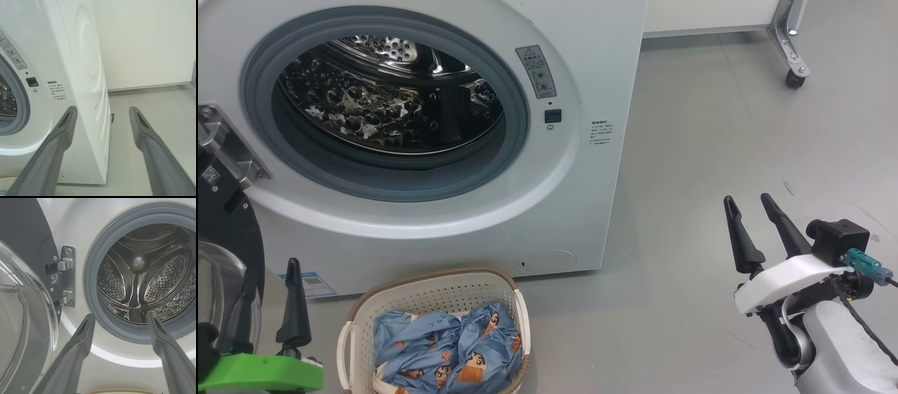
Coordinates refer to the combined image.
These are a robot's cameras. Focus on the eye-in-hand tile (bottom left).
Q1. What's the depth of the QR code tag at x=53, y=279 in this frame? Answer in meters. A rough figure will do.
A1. 0.24 meters

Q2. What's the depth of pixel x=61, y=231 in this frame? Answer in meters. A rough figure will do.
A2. 0.23 meters

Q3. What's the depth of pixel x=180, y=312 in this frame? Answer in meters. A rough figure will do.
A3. 0.34 meters

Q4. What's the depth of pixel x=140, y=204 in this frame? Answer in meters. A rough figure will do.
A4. 0.19 meters

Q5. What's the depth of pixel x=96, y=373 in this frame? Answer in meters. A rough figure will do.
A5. 0.38 meters

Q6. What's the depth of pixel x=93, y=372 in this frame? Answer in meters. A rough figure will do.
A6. 0.39 meters

